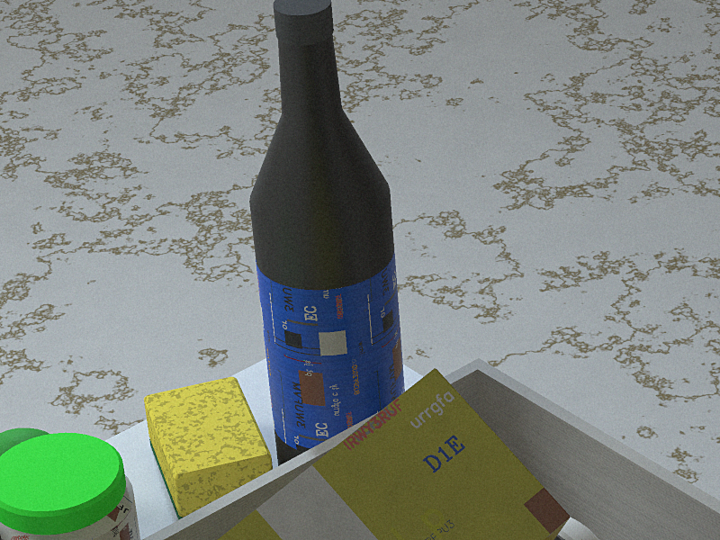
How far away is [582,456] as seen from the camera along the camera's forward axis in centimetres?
129.8

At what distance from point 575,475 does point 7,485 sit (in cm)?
30.8

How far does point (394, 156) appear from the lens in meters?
3.146

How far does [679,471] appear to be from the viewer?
2532 millimetres

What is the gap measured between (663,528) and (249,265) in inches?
67.24

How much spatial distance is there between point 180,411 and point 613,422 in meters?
1.276

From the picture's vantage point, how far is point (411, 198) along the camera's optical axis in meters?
3.050

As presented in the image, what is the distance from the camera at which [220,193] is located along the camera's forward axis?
309.6 centimetres

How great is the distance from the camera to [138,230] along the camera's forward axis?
3030 millimetres

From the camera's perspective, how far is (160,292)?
290.2 cm

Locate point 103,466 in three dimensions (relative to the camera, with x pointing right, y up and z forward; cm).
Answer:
(-13.1, -10.1, 123.4)

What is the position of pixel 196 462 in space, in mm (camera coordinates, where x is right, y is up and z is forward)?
(-92, -108, 1355)

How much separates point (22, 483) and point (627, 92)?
2.121 metres

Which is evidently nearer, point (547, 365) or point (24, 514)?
point (24, 514)

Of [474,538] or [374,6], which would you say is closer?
[474,538]

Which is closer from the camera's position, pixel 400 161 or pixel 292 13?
pixel 292 13

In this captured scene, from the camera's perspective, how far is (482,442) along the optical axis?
114.1cm
